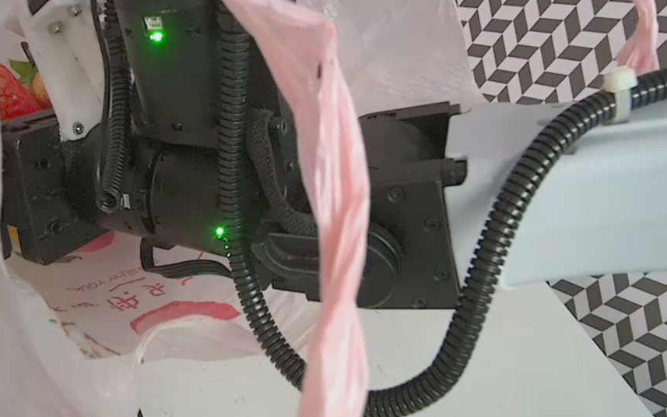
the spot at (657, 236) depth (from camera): 0.18 m.
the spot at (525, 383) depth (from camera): 0.54 m.
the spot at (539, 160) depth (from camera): 0.17 m.
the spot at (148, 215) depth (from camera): 0.24 m.
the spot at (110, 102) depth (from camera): 0.23 m.
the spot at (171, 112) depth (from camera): 0.20 m.
